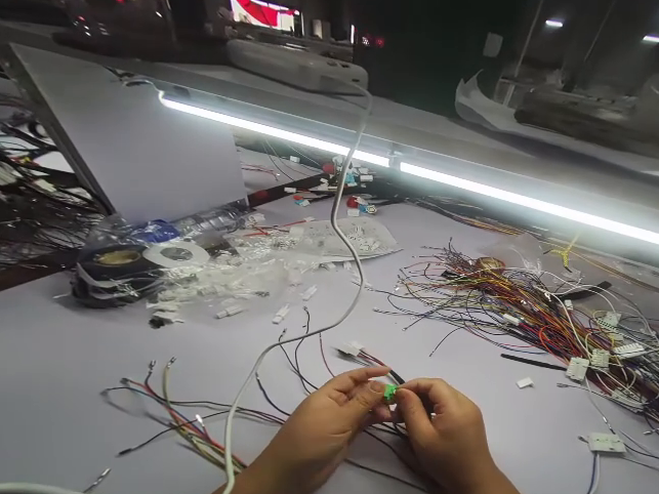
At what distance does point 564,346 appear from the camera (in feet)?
1.267

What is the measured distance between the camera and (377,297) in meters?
0.530

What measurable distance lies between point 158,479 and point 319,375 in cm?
16.7

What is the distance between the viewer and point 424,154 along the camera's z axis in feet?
0.880

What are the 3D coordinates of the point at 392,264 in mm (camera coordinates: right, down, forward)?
(116, 45, 609)

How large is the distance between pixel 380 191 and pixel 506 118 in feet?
2.142

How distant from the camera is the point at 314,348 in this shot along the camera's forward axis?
1.438 feet

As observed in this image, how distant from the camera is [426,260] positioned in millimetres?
624

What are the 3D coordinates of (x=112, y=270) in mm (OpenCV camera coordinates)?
(-272, 46, 543)

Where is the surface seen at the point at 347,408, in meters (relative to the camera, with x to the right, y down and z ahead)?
(0.014, 0.189, 0.281)

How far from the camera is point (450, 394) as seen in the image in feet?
0.882

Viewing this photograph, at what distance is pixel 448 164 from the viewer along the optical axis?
257 millimetres

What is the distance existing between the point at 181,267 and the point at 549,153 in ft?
1.672

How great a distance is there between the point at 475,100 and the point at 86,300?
1.853 feet

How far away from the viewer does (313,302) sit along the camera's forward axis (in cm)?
52.5

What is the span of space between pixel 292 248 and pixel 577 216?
0.449 m

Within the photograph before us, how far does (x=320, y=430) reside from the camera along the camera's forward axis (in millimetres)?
271
